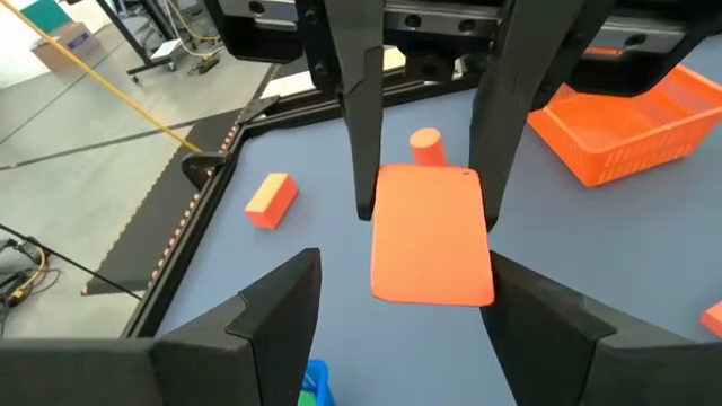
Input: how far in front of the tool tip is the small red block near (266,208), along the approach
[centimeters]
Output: ~27.9 centimeters
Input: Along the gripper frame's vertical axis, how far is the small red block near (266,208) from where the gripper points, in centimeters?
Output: 8.3 centimeters down
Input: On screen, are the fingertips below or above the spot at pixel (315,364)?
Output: above
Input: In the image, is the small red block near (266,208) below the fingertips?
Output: no
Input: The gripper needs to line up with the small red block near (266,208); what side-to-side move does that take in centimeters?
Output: 11.8 centimeters left
